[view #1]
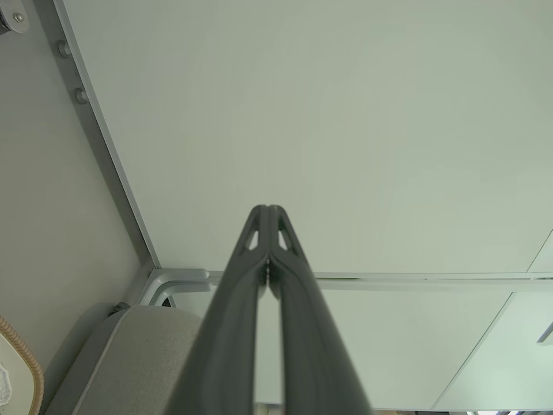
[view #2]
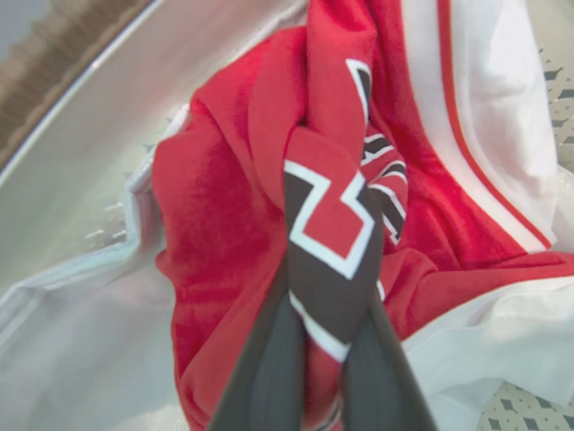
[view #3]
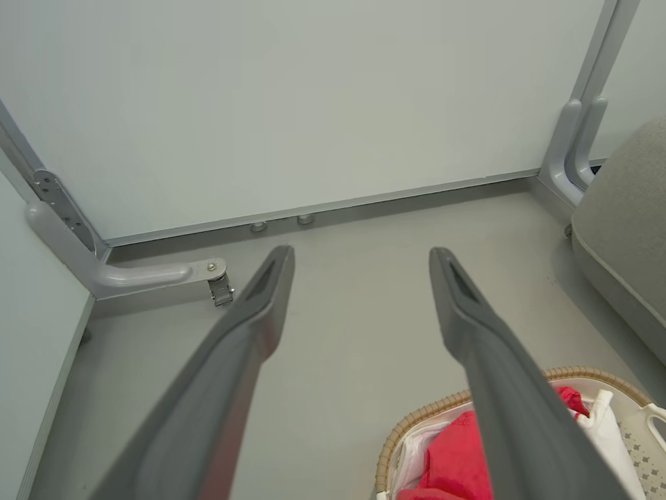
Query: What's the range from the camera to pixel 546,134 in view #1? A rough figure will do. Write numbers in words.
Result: five hundred forty-five millimetres
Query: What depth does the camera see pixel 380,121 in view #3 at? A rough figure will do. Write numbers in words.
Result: five hundred sixty-nine millimetres
